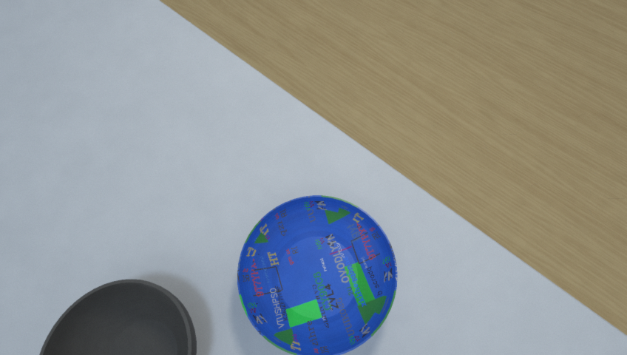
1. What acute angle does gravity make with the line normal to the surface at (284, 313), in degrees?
36
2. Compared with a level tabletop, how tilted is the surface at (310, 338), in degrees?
42
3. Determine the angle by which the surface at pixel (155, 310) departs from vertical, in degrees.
50
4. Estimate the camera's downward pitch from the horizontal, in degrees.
64
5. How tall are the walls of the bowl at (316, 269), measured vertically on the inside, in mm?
27
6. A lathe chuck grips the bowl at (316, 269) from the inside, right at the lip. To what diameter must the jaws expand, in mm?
118
